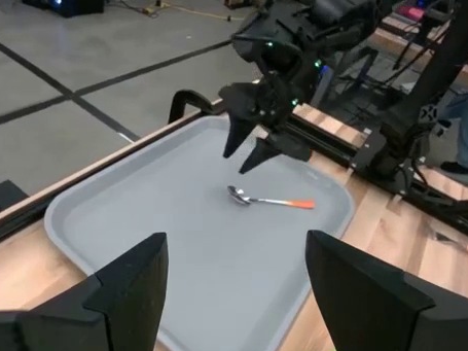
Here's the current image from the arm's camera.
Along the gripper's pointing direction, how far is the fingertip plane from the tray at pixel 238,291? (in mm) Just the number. 292
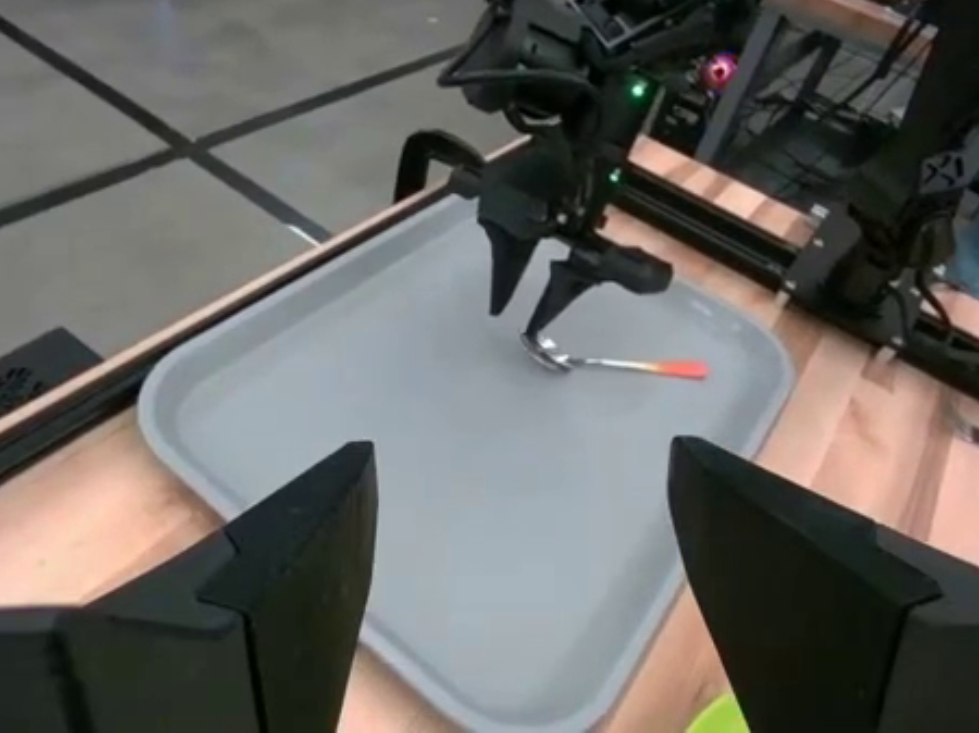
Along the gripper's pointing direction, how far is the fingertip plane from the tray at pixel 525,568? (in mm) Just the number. 283
